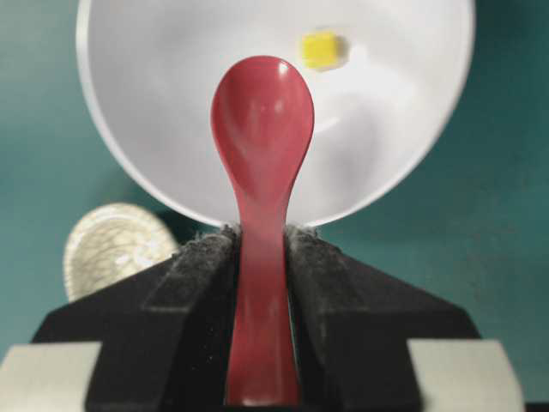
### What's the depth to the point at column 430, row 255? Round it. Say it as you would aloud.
Twenty-eight centimetres

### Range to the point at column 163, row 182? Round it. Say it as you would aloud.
Twenty-four centimetres

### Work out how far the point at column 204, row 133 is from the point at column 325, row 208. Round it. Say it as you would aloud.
Seven centimetres

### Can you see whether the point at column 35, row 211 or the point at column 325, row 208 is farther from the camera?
The point at column 35, row 211

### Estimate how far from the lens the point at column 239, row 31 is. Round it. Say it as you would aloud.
Twenty-seven centimetres

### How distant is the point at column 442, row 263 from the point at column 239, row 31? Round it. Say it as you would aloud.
Fifteen centimetres

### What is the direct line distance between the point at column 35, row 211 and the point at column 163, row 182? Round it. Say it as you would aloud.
Twelve centimetres

